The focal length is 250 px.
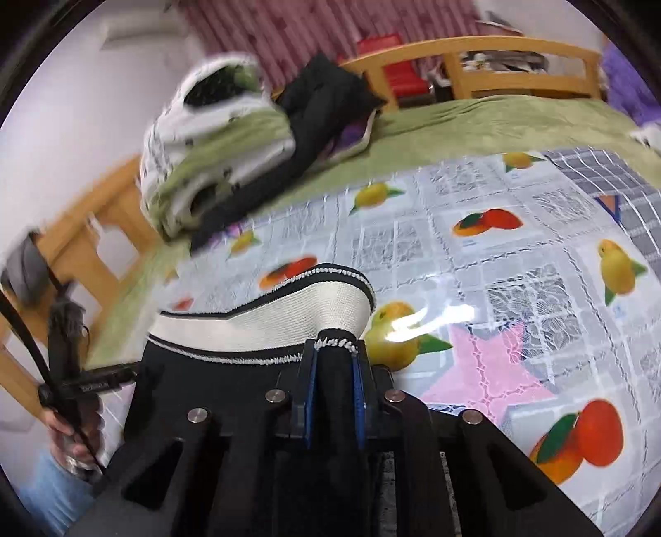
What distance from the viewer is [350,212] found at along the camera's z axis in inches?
14.19

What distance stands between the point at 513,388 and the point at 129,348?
621 millimetres

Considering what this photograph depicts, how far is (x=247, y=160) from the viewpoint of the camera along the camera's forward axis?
1.697 ft

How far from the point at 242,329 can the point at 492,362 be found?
184 millimetres

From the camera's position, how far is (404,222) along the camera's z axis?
0.296 m

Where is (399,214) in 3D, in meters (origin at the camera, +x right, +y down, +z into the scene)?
(0.081, -0.086, 0.311)

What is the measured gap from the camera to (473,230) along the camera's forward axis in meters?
0.242

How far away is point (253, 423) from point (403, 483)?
44 millimetres

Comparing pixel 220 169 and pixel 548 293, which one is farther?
pixel 220 169

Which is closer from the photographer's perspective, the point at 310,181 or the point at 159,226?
the point at 310,181

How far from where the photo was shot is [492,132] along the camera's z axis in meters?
0.413

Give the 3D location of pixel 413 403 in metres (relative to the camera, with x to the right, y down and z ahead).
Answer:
(0.025, 0.039, 0.073)

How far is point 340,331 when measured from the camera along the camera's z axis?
0.131 metres

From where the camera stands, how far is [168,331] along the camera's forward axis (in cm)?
22.9

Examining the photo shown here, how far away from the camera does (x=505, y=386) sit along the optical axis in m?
0.134

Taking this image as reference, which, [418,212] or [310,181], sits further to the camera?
[310,181]

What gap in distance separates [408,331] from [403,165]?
0.349 meters

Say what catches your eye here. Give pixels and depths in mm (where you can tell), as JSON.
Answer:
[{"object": "green blanket", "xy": [475, 124], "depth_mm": 471}, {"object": "waistband", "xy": [289, 318], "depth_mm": 161}, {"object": "wooden rail", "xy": [475, 50]}]
